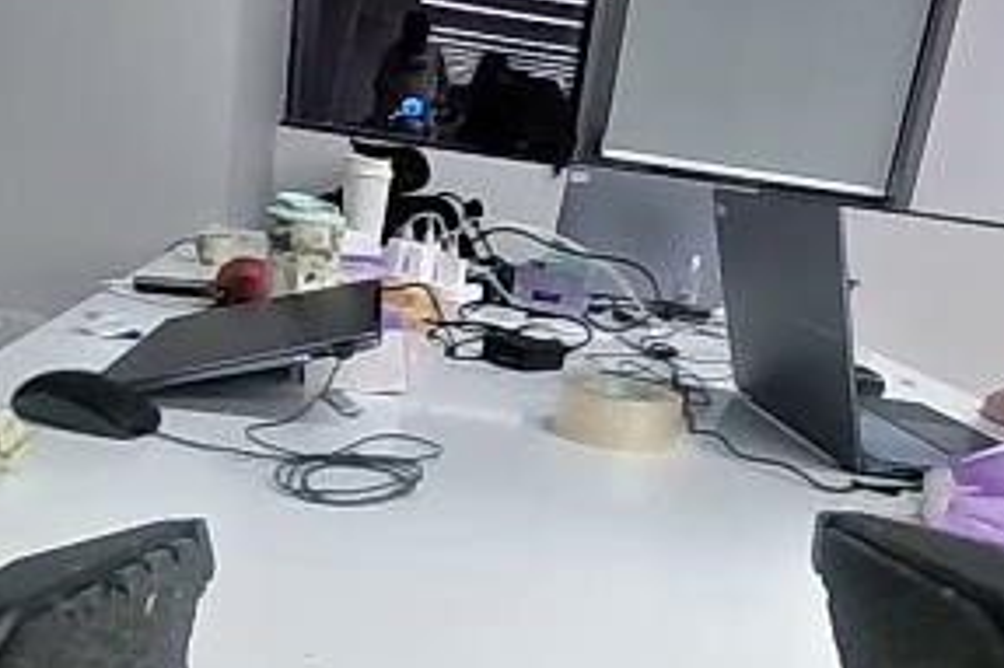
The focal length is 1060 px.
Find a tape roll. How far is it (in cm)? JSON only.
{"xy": [627, 417], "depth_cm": 90.1}
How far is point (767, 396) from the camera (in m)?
1.112
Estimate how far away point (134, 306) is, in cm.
116.6
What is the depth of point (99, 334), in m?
1.006
